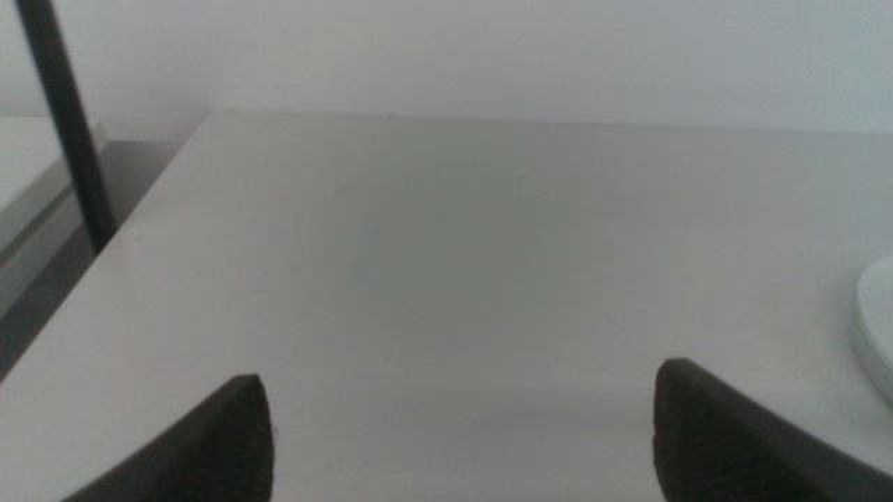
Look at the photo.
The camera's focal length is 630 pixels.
1. how far do I still have to push forward to be even with the dark upright bar at (69, 127)
29.6cm.
2. Say the move that gets the fingers lined up with the dark upright bar at (69, 127).
Left: 23.8cm, up: 0.3cm.
